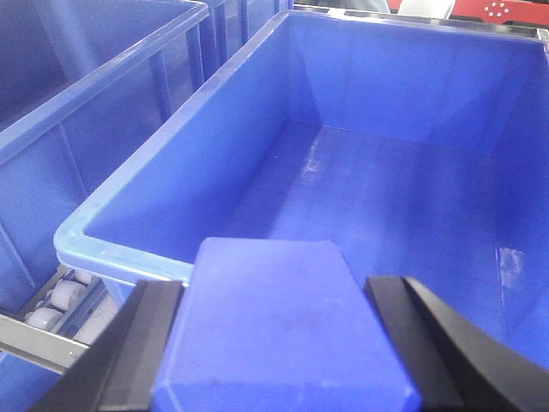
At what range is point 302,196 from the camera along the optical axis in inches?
21.68

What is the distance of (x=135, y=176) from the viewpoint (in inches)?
12.65

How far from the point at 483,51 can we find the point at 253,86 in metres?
0.298

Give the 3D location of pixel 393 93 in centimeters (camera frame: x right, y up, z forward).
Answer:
(17.2, 14.2, 61.3)

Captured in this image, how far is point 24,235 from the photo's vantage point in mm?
421

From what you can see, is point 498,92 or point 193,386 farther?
point 498,92

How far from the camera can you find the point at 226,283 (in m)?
0.099

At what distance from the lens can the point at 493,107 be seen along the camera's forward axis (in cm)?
58.2

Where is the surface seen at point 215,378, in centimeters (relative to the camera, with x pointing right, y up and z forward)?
(-0.9, -2.9, 6.5)

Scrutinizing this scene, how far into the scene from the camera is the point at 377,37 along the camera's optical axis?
0.571 metres

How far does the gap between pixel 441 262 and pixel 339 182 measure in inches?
6.67

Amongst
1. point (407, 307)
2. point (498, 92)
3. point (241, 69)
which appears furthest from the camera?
point (498, 92)

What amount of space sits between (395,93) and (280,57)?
172 millimetres

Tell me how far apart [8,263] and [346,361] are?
0.436m

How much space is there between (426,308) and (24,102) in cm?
81.4

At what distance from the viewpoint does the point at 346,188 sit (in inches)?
22.25

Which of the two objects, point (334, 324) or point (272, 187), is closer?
point (334, 324)

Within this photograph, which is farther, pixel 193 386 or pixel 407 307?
pixel 407 307

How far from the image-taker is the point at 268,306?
8.7 centimetres

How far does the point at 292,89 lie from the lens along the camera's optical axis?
25.93 inches

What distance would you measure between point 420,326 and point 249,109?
44.7 centimetres

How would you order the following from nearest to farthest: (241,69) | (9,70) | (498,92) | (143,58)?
(241,69) → (143,58) → (498,92) → (9,70)

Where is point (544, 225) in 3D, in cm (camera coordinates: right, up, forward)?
(24.0, -3.0, 37.8)
